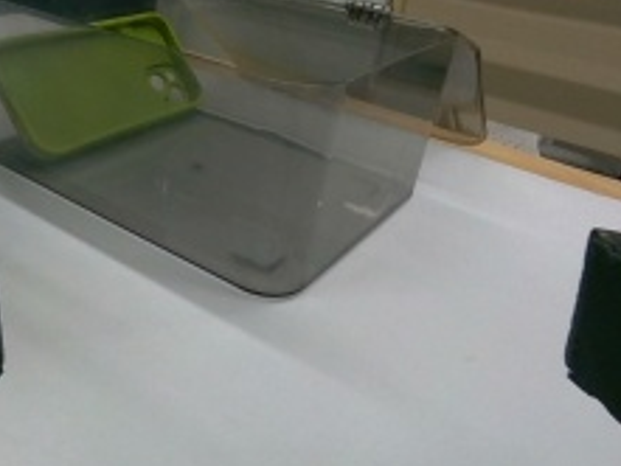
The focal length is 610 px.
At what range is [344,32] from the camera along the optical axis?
382 millimetres

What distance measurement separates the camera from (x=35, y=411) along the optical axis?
0.647 feet

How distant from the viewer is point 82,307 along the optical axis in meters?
0.246

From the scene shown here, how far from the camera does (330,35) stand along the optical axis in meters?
0.388

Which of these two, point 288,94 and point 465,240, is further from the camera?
point 465,240

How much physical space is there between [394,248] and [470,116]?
0.549ft

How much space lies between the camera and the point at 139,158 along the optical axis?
274 millimetres

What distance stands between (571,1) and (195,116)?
1.304 meters

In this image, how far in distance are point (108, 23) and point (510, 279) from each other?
0.287 m

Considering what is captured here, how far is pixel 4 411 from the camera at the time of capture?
0.638 feet

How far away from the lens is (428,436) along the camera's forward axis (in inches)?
8.73

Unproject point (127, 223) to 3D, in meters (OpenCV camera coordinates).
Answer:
(-0.092, -0.005, 0.297)

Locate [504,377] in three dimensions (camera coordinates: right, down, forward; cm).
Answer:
(7.6, 5.7, 25.6)

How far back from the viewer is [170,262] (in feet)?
0.933

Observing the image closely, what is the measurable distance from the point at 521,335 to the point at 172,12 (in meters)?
0.318

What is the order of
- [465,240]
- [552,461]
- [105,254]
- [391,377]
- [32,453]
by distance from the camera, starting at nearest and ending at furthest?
1. [32,453]
2. [552,461]
3. [391,377]
4. [105,254]
5. [465,240]

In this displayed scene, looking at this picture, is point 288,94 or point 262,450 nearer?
point 262,450

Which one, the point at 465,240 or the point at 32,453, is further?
the point at 465,240

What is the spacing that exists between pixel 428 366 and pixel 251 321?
0.073 meters

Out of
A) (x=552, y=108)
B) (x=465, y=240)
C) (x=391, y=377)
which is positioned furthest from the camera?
(x=552, y=108)

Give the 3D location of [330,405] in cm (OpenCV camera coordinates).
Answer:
(0.6, 6.3, 22.6)

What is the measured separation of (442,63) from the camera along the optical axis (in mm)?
325

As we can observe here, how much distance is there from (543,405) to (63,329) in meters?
0.188
